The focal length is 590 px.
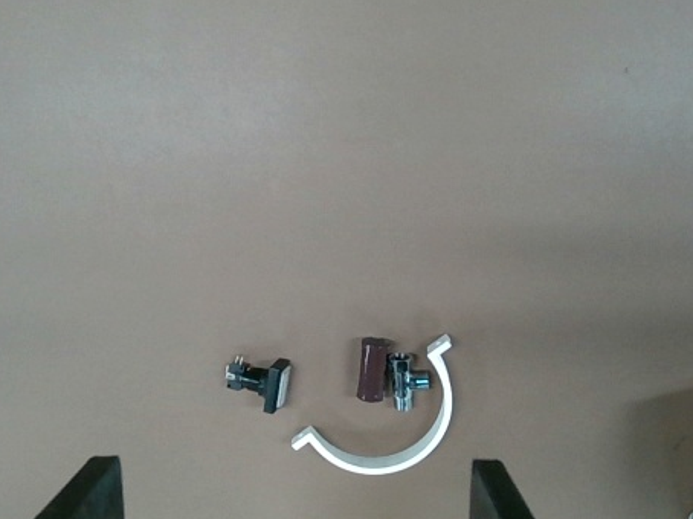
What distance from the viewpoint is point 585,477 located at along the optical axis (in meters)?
0.629

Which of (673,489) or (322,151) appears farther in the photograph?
(673,489)

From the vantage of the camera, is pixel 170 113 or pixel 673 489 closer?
pixel 170 113

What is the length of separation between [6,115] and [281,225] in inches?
11.86

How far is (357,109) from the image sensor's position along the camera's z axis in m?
0.576

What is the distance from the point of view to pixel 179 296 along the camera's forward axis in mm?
616

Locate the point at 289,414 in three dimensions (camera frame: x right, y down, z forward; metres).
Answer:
(-0.062, 0.167, 0.633)

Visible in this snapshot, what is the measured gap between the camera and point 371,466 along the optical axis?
621 millimetres

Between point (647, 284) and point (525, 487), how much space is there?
0.249m

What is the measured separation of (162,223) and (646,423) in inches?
21.39

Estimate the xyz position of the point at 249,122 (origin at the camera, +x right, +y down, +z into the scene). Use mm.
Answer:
(-96, -135, 583)

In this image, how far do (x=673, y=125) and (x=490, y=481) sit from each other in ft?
1.778

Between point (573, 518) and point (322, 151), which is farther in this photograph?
point (573, 518)

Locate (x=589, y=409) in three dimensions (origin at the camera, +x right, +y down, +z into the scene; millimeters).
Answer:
(253, 157, 617)

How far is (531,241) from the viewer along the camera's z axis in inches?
23.23

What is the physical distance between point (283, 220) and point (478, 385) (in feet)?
0.868

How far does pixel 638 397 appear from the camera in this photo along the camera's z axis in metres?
0.613

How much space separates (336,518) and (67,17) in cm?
59.1

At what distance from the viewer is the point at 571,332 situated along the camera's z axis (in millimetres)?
604

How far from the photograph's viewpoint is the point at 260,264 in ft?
1.991

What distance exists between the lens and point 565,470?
2.064ft
